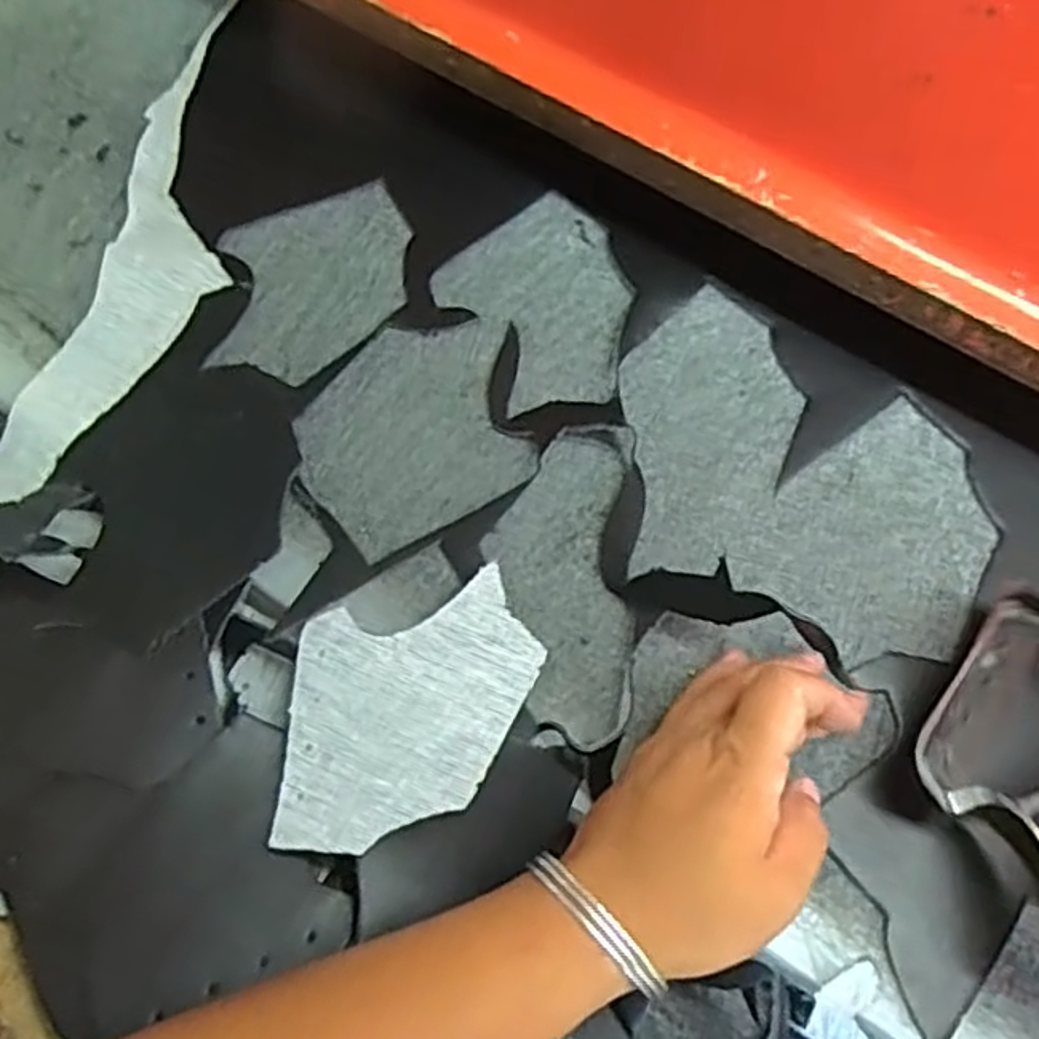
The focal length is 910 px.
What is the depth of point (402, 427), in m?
0.450
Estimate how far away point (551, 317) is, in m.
0.486
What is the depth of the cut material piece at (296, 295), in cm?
48.9
